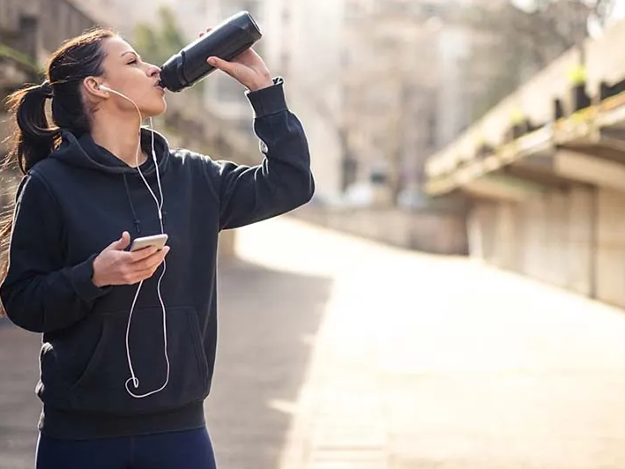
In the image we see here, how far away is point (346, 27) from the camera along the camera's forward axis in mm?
61929

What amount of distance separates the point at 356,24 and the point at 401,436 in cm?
5501

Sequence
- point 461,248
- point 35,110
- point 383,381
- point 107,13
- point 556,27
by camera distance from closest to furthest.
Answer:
point 35,110
point 383,381
point 556,27
point 461,248
point 107,13

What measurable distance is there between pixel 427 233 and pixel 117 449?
4262 centimetres

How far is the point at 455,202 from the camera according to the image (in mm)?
44588

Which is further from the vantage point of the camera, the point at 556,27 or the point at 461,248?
the point at 461,248

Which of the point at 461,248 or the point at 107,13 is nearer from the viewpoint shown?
the point at 461,248

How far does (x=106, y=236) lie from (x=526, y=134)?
18547 mm

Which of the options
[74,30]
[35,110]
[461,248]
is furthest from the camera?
[461,248]

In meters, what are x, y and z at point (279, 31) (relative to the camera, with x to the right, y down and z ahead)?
(-1.87, -11.66, 61.57)

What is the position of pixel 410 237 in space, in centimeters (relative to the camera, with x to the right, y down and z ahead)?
(412, 13, 4504)

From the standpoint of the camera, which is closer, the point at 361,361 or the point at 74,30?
the point at 361,361

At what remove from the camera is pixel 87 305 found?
239 centimetres

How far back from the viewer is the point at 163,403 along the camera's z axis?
246 cm

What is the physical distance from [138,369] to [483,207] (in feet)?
113

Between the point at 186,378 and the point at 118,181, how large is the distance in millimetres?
491

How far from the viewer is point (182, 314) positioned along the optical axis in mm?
2510

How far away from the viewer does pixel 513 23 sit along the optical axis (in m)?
33.4

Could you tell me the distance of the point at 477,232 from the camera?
38.1m

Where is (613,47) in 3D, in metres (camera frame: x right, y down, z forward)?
(4.11, -2.56, 14.49)

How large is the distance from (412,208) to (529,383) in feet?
117

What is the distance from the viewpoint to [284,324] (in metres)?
15.1

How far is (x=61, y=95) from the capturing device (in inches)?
105
